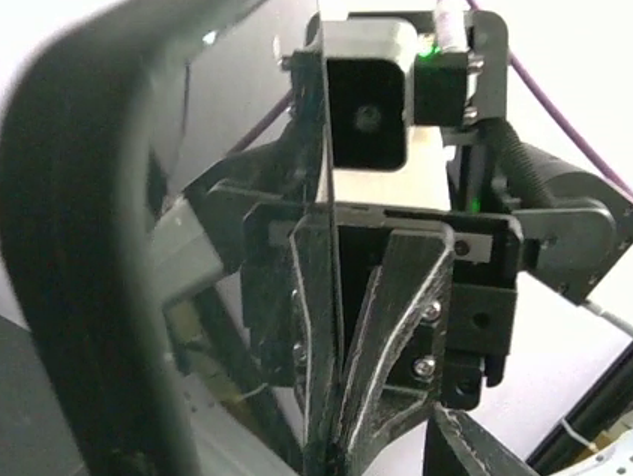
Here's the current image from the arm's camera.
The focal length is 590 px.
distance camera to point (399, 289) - 16.9 cm
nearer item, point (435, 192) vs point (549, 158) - point (435, 192)
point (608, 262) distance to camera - 29.4 cm
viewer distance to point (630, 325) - 31.7 cm
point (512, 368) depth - 71.7 cm
